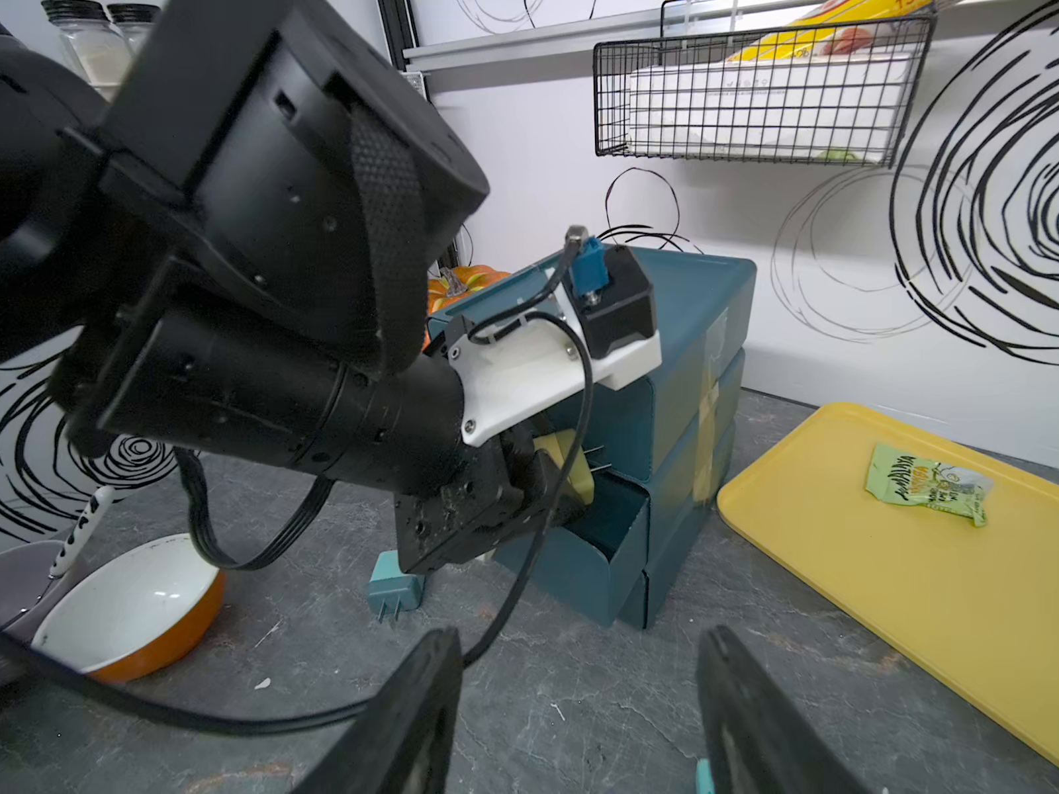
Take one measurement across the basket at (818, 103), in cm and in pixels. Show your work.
True span ~ 26.1 cm
Opposite edges: (594, 96), (915, 88)
Apparent span = sqrt((915 - 594)**2 + (96 - 88)**2) = 321 px
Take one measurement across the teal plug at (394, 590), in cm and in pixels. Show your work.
True span ~ 4.7 cm
Opposite edges: (373, 572), (414, 608)
Apparent span = sqrt((414 - 373)**2 + (608 - 572)**2) = 55 px
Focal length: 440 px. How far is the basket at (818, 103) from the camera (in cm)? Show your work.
Depth = focal length * true span / apparent span = 440 * 26.1 / 321 = 35.8 cm
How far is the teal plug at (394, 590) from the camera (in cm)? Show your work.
Depth = focal length * true span / apparent span = 440 * 4.7 / 55 = 37.6 cm
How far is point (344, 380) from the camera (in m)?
0.146
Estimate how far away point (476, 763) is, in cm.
29.5
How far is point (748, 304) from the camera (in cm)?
37.5
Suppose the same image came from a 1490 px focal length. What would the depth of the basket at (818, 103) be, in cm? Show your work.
Depth = focal length * true span / apparent span = 1490 * 26.1 / 321 = 121.1 cm
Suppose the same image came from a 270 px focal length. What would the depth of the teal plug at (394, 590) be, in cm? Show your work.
Depth = focal length * true span / apparent span = 270 * 4.7 / 55 = 23.1 cm
